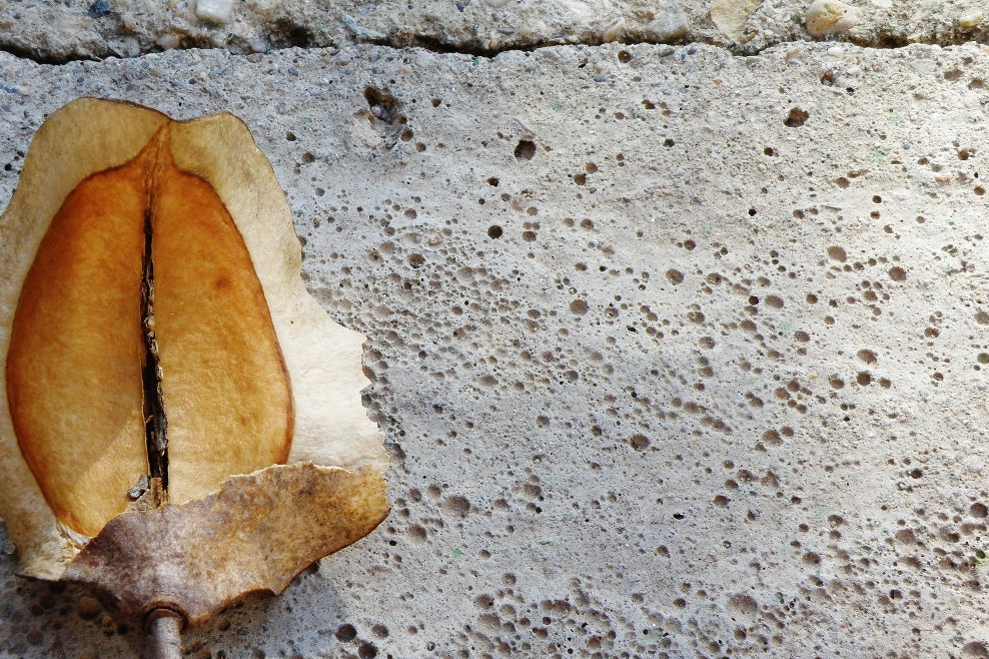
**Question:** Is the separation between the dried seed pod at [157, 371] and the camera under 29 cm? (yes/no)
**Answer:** yes

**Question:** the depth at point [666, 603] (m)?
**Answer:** about 0.137 m

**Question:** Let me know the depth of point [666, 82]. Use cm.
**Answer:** about 15.4 cm

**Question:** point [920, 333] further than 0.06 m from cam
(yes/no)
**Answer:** yes

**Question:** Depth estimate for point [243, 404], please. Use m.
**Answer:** about 0.130 m

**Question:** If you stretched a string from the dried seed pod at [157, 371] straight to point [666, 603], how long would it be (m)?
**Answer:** about 0.048 m

